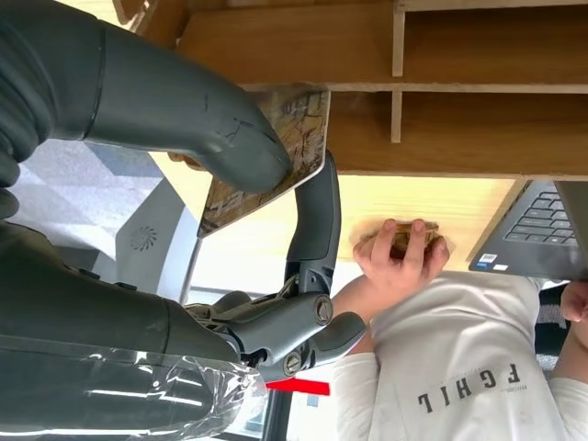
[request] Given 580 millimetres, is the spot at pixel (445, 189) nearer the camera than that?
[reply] yes
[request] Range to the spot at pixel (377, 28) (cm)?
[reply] around 16.5 centimetres
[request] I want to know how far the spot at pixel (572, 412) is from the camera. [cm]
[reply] around 72.2 centimetres
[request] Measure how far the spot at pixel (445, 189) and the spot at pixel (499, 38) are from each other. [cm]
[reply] around 29.2 centimetres
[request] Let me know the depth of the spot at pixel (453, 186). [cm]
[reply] around 42.1 centimetres
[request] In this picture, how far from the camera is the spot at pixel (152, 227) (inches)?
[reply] around 54.2 inches
